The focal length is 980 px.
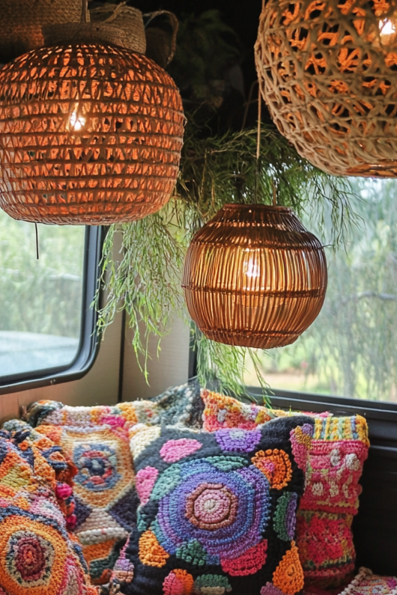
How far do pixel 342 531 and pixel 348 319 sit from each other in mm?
694

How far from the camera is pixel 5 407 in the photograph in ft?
9.93

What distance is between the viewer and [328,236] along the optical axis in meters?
3.23

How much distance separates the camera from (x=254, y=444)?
294cm

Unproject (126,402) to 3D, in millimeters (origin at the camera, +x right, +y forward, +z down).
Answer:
(-258, 3489, 374)

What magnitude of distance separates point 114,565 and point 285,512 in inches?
20.7

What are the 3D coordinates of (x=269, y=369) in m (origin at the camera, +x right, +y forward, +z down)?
(0.24, 3.36, 0.25)

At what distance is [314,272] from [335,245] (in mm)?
777

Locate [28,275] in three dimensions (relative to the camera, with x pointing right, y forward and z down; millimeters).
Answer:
(-553, 3206, -71)

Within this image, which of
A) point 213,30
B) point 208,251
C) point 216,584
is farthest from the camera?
point 213,30

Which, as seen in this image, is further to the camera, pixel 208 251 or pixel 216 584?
pixel 216 584

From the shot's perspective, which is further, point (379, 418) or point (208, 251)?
point (379, 418)

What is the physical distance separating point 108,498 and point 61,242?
90 centimetres

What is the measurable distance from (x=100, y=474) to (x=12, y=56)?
48.7 inches

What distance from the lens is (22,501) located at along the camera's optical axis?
2.59 metres

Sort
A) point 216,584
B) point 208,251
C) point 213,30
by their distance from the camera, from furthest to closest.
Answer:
1. point 213,30
2. point 216,584
3. point 208,251

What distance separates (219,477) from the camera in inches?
113

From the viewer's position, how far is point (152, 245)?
119 inches

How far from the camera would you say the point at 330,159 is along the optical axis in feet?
4.75

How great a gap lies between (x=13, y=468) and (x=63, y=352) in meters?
0.76

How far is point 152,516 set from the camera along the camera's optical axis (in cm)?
285

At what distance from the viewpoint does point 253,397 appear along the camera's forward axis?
3312mm
